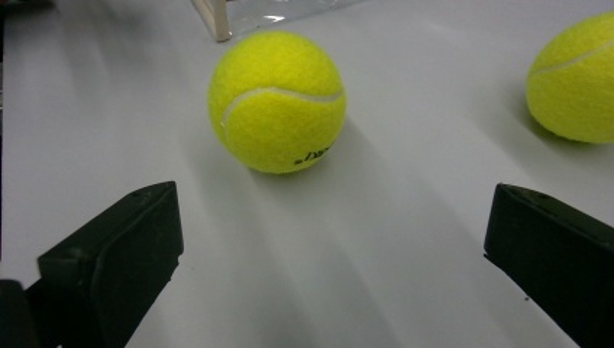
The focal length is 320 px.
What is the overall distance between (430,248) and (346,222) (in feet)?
0.137

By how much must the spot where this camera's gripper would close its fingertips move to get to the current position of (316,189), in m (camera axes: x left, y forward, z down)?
(0.004, 0.056, 0.002)

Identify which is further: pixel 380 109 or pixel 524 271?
pixel 380 109

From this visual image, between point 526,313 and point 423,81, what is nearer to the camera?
point 526,313

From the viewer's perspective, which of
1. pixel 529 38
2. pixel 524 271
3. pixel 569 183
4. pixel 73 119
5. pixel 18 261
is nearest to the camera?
pixel 524 271

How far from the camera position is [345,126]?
0.192 meters

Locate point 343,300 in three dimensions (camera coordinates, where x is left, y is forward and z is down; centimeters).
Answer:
(-1.6, 13.9, 5.6)

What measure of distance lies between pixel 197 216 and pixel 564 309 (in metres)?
0.145

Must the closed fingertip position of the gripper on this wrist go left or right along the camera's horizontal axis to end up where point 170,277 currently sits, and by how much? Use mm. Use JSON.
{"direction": "left", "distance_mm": 44}

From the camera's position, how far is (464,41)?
0.238 m

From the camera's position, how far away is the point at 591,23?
15.3cm

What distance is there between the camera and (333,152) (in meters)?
0.181

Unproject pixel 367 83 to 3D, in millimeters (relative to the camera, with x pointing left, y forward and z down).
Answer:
(-41, 212, -61)

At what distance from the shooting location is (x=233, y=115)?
0.130m

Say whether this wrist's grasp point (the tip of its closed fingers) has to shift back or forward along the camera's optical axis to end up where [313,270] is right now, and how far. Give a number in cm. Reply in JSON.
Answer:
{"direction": "forward", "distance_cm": 3.3}

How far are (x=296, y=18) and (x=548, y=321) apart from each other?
250 millimetres

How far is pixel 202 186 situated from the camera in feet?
0.555

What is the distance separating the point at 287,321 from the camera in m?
0.134

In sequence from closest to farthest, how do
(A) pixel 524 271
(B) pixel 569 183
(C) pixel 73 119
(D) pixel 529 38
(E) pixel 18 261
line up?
(A) pixel 524 271 < (E) pixel 18 261 < (B) pixel 569 183 < (C) pixel 73 119 < (D) pixel 529 38

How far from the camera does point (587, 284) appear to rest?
0.209 ft

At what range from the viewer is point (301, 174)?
0.173m

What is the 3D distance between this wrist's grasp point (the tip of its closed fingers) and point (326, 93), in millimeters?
45

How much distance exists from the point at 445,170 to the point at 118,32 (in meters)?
0.256

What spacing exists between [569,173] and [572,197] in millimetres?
17

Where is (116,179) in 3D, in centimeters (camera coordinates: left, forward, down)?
(10.4, 17.1, 0.3)

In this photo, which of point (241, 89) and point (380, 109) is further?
point (380, 109)
